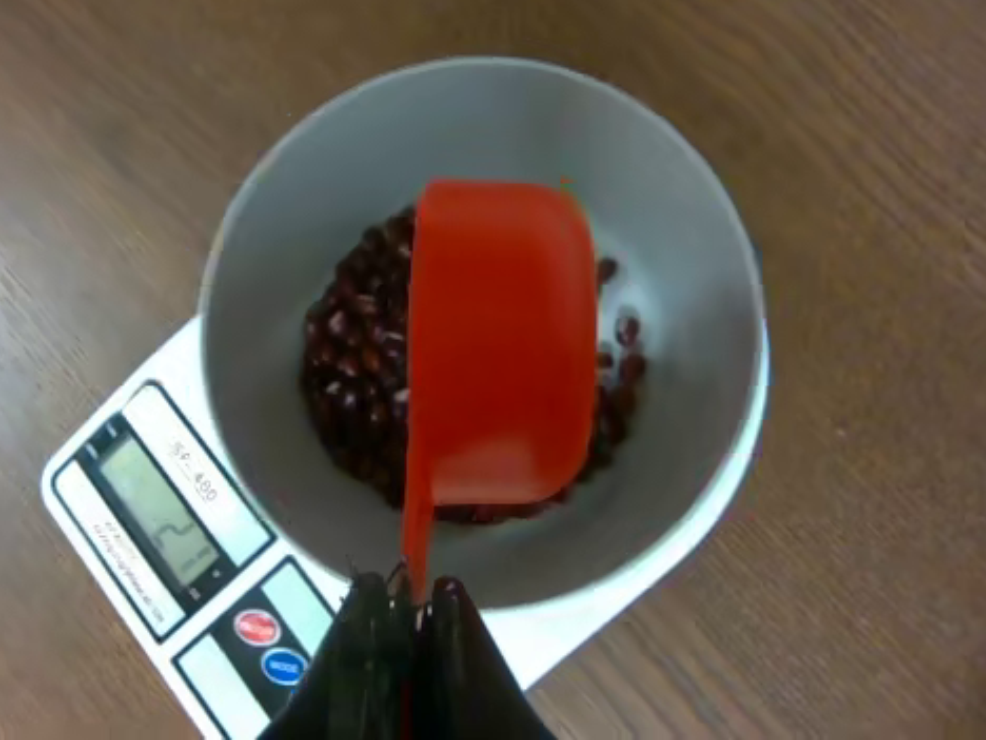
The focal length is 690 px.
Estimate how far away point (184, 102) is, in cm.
26.2
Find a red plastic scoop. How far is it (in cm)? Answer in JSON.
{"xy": [502, 329], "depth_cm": 10.6}
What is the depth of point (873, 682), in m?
0.202
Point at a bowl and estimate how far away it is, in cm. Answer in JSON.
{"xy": [513, 119], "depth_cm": 16.4}
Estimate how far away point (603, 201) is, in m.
0.177
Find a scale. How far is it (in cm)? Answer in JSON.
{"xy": [226, 601], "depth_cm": 21.5}
